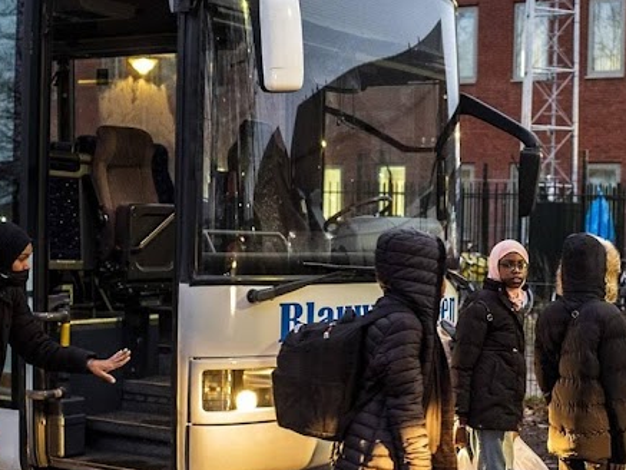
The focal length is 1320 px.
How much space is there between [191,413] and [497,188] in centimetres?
1507

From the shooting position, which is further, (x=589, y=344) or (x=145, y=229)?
(x=145, y=229)

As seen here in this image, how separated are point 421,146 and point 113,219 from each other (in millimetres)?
2024

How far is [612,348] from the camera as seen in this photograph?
18.8 ft

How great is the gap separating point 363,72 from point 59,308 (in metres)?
2.19

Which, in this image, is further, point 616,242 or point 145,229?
point 616,242

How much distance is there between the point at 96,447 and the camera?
7.42 meters

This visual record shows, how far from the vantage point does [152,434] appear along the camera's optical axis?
7.16 metres

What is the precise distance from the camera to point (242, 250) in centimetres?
687

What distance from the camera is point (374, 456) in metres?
4.89

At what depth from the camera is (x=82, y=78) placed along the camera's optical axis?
900 cm

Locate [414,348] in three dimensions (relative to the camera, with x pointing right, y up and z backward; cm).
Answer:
(38, -42, -488)

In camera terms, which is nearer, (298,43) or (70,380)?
(298,43)

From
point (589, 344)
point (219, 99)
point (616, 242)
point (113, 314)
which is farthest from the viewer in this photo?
point (616, 242)

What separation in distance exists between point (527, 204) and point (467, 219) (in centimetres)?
1005

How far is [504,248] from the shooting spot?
21.1 feet

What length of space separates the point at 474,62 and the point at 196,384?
24735 mm

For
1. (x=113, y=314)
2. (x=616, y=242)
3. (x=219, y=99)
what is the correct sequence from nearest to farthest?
(x=219, y=99), (x=113, y=314), (x=616, y=242)

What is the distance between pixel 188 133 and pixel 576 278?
2.14 m

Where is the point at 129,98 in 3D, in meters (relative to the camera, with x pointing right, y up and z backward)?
(-1.23, 0.92, -9.01)

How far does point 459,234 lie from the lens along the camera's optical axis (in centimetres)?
854

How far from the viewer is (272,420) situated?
22.6 feet

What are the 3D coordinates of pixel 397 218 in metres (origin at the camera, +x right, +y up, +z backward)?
(0.50, 0.10, -7.77)
